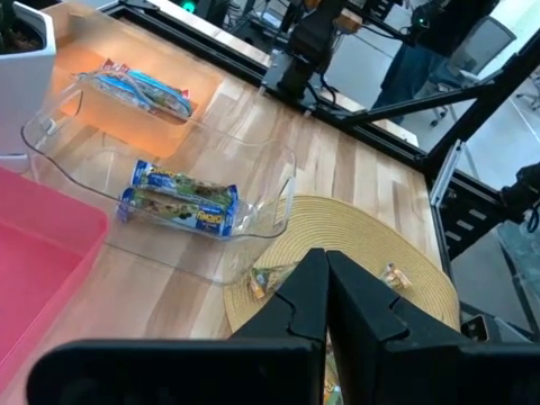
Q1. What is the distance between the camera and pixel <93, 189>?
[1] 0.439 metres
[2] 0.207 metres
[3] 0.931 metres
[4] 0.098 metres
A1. [1] 0.439 metres

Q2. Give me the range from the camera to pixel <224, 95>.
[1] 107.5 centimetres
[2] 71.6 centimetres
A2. [2] 71.6 centimetres

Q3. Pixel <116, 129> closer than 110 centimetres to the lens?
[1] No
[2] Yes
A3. [2] Yes

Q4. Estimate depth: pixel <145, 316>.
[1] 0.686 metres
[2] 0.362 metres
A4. [2] 0.362 metres

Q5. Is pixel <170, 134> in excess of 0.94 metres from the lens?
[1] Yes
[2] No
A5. [2] No

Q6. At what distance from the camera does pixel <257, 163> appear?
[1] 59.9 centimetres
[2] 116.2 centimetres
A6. [1] 59.9 centimetres

